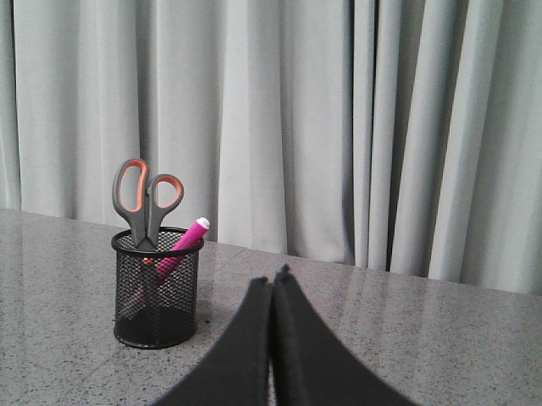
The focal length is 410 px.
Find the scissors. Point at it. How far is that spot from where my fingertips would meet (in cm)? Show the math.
Where the fingertips would meet: at (276, 306), depth ≈ 11.7 cm
Scissors: at (144, 219), depth ≈ 44.5 cm
Ahead = object depth − fingertip depth = 44.5 − 11.7 = 32.8 cm
Right of the fingertips ≈ -14.0 cm
Down from the fingertips ≈ -0.5 cm
Total distance = √(ahead² + right² + down²) = √(32.8² + (-14.0)² + (-0.5)²) = 35.7 cm
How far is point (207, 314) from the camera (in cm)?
47.8
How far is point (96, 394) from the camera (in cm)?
32.8
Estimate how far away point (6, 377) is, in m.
0.338
